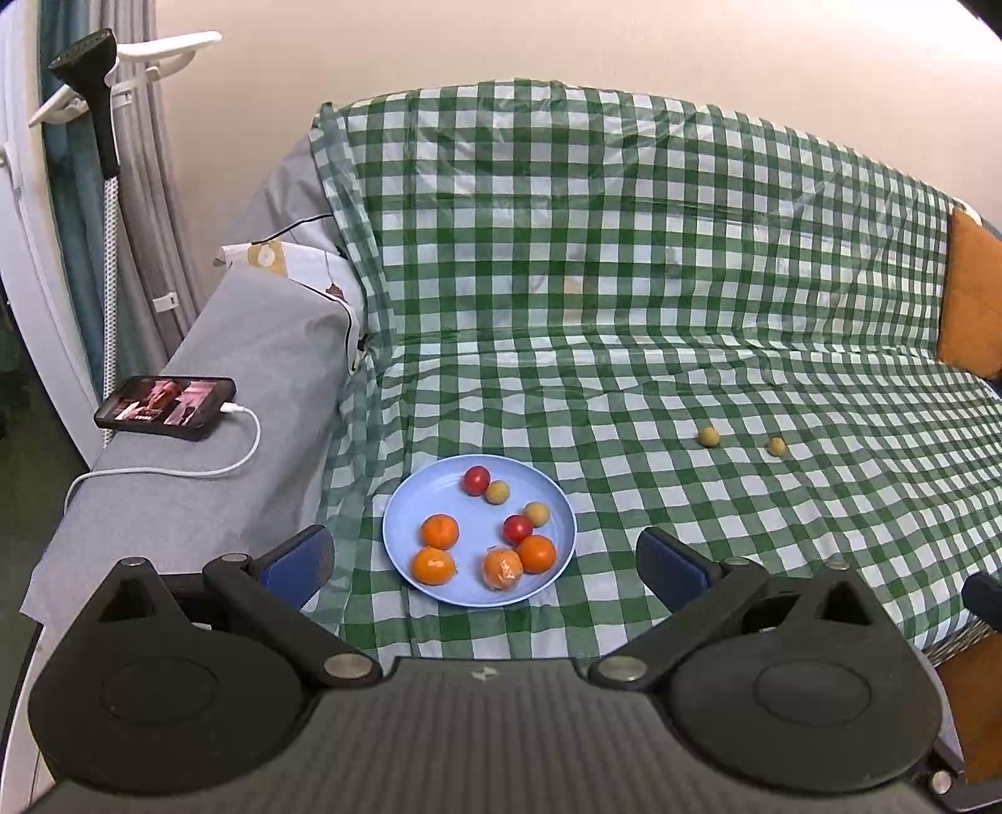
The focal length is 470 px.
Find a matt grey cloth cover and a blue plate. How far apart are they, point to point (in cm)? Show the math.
Matt grey cloth cover: pixel (251, 351), depth ≈ 45.5 cm
Blue plate: pixel (401, 533), depth ≈ 45.3 cm
Difference across the image ≈ 25.2 cm
Depth difference = 45.5 − 45.3 = 0.2 cm
Distance = √(difference across the image² + depth difference²) = √(25.2² + 0.2²) = 25.2 cm
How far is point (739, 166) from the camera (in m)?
0.646
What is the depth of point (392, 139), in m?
0.626
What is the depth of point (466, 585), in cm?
41.8
